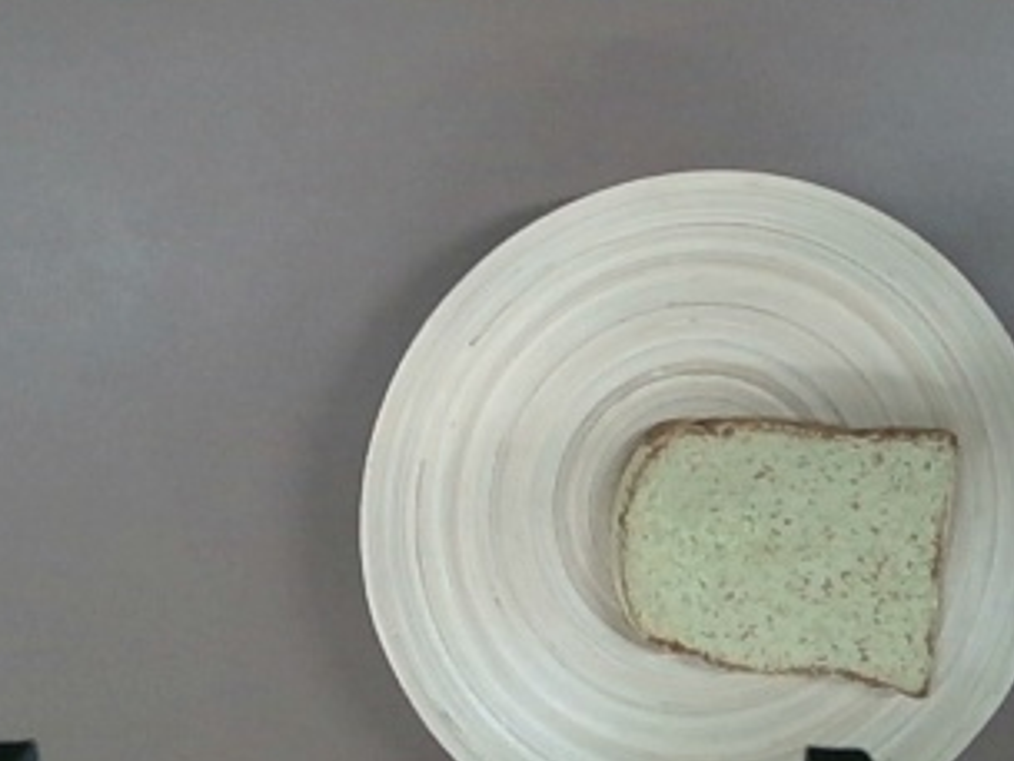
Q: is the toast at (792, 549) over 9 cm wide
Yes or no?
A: yes
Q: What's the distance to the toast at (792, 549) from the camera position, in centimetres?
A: 56.1 cm from the camera.
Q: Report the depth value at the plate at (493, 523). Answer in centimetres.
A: Roughly 56.7 cm.
